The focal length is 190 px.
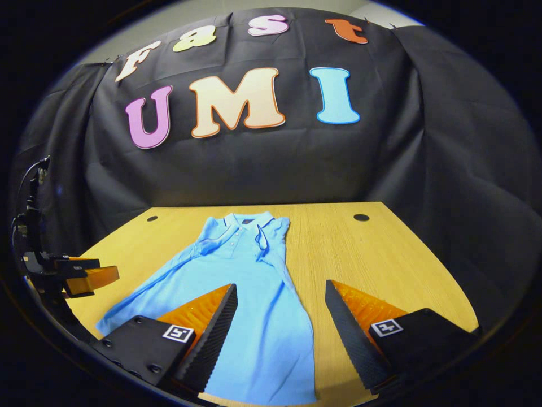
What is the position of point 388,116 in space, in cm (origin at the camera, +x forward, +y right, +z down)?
(53.2, 47.1, -41.0)

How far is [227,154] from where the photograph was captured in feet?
2.138

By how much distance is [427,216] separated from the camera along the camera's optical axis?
2.127 feet

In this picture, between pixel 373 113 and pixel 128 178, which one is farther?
pixel 128 178

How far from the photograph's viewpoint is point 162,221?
2.044 ft

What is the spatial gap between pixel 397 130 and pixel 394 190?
1.003 ft

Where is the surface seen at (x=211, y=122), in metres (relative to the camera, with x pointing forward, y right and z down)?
(0.592, -0.228, -0.348)

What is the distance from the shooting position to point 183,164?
0.667m

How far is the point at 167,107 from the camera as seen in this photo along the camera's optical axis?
1.776ft

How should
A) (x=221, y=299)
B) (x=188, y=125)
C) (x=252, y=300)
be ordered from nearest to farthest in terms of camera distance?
1. (x=221, y=299)
2. (x=252, y=300)
3. (x=188, y=125)

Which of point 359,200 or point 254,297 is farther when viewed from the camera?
point 359,200

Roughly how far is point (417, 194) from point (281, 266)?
29.91 inches

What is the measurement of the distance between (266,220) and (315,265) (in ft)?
0.906

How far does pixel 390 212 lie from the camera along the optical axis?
540 millimetres

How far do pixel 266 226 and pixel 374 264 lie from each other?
0.326m

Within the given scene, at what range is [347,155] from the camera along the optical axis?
620 millimetres

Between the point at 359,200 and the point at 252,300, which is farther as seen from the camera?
the point at 359,200

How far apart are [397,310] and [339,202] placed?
2.200 ft

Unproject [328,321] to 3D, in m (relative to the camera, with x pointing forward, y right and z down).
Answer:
(0.211, 0.087, 0.208)

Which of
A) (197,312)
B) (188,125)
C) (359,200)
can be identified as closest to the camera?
(197,312)

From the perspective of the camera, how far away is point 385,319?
0.067 m

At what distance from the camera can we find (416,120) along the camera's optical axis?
20.31 inches

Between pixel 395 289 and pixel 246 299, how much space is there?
0.279 m
